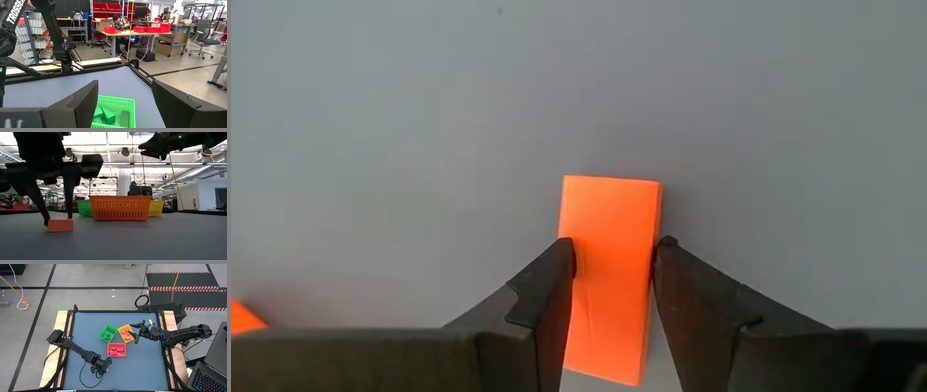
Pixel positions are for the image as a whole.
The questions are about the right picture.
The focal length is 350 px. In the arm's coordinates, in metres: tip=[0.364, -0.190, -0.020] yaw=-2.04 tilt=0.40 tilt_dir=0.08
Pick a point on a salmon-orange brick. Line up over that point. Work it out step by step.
Salmon-orange brick: pixel (608, 271)
Spot straight below the gripper: (614, 260)
Gap right in the picture ≈ -0.001 m
Gap up in the picture ≈ -0.002 m
Picture right, in the arm's axes = (cos(yaw), sin(yaw)) = (cos(-2.04), sin(-2.04)) = (-0.452, -0.892)
Picture up, in the arm's axes = (-sin(yaw), cos(yaw)) = (0.892, -0.452)
Move = gap right × picture right + gap up × picture up = -0.001 × (-0.452, -0.892) + (-0.002) × (0.892, -0.452) = (-0.001, 0.002) m
New position = tip + move = (0.364, -0.190) + (-0.001, 0.002) = (0.363, -0.188) m
Distance to move = √((-0.001)² + 0.002²) = 0.002 m
Lined up before moving (within 0.02 m)? 0.002 < 0.02, so yes
